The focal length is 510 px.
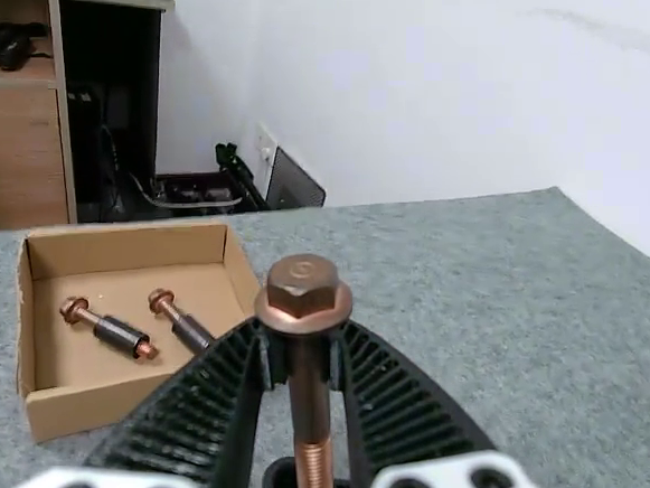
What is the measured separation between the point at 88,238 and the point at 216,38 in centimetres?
118.3

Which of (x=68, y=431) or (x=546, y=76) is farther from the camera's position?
(x=546, y=76)

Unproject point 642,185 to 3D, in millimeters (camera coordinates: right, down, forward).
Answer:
(374, -69, 603)

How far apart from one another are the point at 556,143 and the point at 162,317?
0.56 metres

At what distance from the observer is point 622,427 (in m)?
0.38

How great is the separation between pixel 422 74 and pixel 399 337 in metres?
0.59

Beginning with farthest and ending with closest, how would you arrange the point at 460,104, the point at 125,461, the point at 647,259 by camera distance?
1. the point at 460,104
2. the point at 647,259
3. the point at 125,461

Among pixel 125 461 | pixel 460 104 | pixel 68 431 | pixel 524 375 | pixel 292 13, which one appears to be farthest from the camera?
pixel 292 13

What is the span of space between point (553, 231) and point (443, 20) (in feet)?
1.33

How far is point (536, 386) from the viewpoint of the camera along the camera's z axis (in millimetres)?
402

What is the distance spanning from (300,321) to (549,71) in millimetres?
688

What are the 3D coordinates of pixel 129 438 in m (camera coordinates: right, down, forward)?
(-0.032, 0.032, 0.084)

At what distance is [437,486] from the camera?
2.80 inches

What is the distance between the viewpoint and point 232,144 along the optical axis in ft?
5.29

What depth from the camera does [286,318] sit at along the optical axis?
118 mm

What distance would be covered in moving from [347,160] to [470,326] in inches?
28.01

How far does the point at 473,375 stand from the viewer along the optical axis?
40.4 cm

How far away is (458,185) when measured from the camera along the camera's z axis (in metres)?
0.84

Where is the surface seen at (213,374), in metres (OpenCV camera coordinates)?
(-0.022, 0.026, 0.102)

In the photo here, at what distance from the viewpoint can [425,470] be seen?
0.244ft

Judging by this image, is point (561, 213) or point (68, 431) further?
point (561, 213)

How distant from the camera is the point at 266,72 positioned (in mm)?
1381

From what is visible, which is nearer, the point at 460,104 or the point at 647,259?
the point at 647,259
